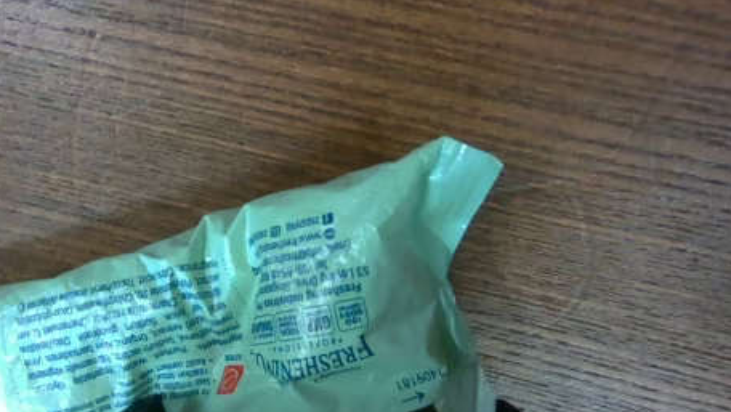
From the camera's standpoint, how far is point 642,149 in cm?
10.0

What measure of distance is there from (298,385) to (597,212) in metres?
0.065

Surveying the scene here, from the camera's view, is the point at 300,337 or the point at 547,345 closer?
the point at 300,337

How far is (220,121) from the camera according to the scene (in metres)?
0.098

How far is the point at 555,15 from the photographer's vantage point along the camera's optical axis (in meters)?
0.093

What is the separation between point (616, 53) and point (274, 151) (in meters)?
0.063

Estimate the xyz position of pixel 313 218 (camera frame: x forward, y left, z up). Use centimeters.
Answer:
(8.2, 0.8, -0.2)

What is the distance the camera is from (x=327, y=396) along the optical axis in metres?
0.081

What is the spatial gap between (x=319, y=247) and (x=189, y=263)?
0.024m

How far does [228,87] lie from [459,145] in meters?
0.044

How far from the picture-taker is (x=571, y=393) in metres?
0.113

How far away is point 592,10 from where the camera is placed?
0.093 metres

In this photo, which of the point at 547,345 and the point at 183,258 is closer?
the point at 183,258

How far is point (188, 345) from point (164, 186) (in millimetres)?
34

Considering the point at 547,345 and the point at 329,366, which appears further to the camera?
the point at 547,345

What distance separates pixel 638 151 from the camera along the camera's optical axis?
0.100 metres

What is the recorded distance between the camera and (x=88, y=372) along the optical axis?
87 mm

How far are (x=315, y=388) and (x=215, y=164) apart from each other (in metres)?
0.047

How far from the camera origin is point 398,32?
0.094m

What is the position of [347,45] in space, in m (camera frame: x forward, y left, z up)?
(0.095, 0.004, 0.029)

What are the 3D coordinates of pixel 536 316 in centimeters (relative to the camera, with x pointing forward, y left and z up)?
(10.9, -3.5, -2.3)
